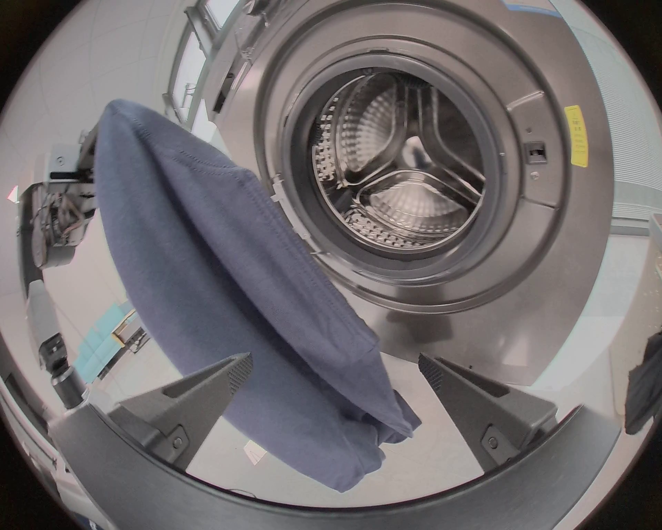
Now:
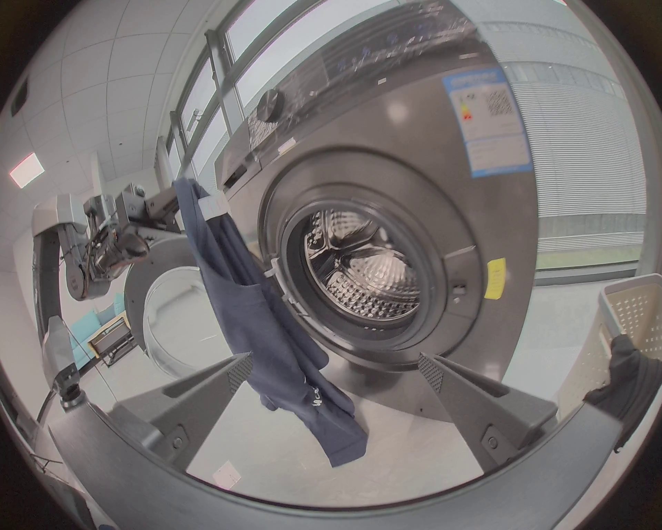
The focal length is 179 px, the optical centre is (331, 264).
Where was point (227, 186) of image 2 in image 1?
[216, 112]
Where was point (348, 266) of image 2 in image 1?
[368, 204]
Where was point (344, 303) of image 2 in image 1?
[373, 239]
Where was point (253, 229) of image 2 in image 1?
[250, 149]
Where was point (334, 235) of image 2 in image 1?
[348, 167]
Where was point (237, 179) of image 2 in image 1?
[226, 96]
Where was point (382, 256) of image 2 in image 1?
[408, 184]
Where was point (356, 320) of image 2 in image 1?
[387, 252]
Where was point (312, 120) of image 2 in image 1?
out of view
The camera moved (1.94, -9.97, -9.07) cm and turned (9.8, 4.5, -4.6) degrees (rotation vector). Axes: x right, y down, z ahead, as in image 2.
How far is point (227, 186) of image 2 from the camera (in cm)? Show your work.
Same point in image 1: (216, 112)
Lens distortion: too large to triangulate
Depth by eye ~ 39.2 cm
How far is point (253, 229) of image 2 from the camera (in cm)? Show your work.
Same point in image 1: (250, 149)
Lens distortion: too large to triangulate
Depth by eye ~ 41.4 cm
